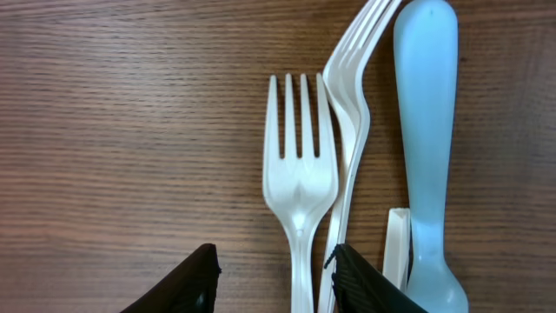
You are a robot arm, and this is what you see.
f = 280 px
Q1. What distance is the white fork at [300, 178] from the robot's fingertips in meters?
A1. about 0.03 m

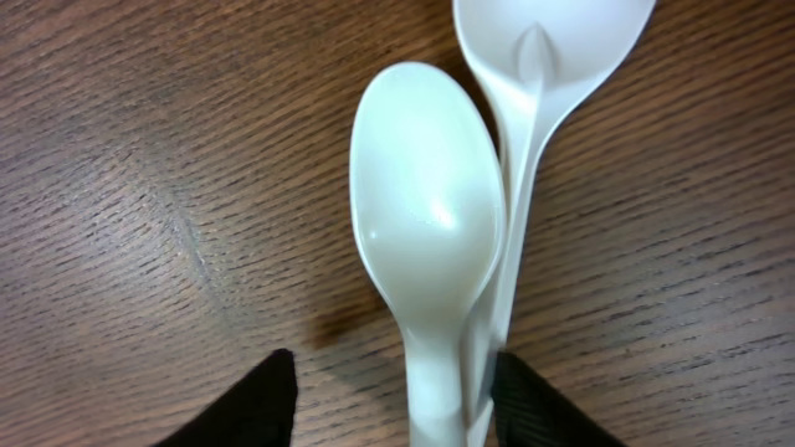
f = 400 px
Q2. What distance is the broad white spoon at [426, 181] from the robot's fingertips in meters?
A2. about 0.04 m

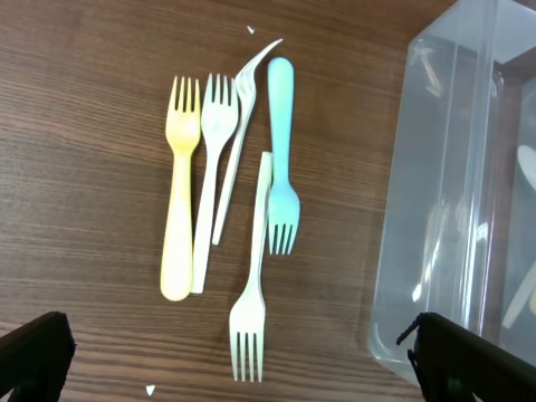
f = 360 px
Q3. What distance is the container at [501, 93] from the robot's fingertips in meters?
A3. about 0.39 m

